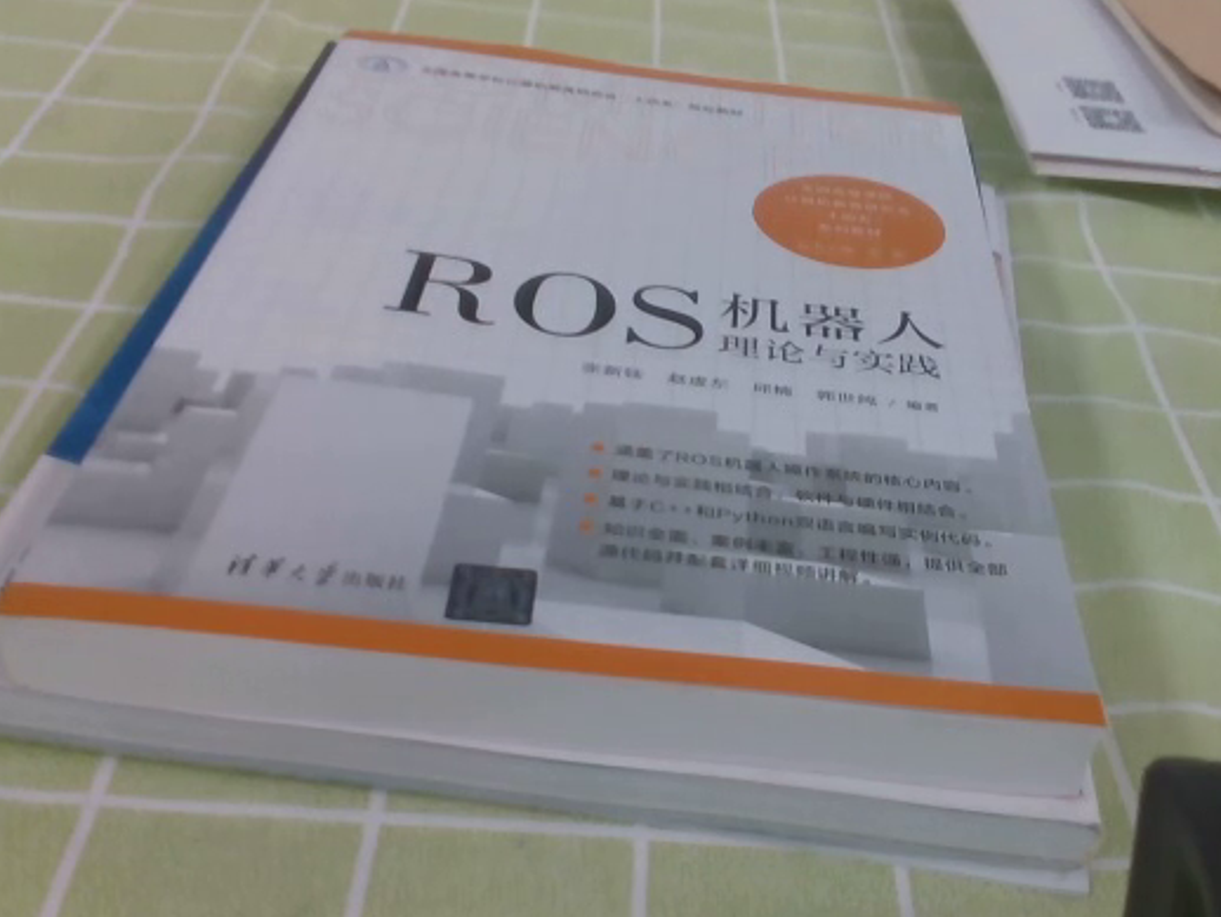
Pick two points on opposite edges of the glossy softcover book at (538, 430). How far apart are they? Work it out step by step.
True size ~ 19.7 cm
Endpoints: (109, 367), (1049, 505)
Size in the image = sqrt((1049 - 109)**2 + (505 - 367)**2) = 950 px
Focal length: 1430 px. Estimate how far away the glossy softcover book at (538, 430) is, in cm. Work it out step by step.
Distance from the camera = focal length * true size / size in the image = 1430 * 19.7 / 950 = 29.7 cm
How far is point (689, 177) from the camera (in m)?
0.38
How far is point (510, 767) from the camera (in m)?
0.25
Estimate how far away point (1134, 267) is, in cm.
42.2
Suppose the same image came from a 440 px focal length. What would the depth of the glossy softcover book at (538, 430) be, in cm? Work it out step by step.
Distance from the camera = focal length * true size / size in the image = 440 * 19.7 / 950 = 9.1 cm
